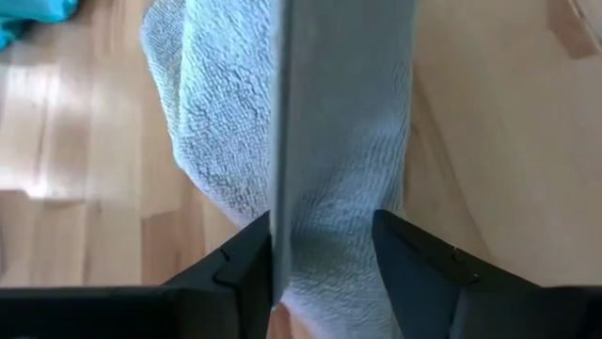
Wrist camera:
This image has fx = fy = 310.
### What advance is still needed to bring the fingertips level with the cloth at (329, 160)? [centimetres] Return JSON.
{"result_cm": 1.8}

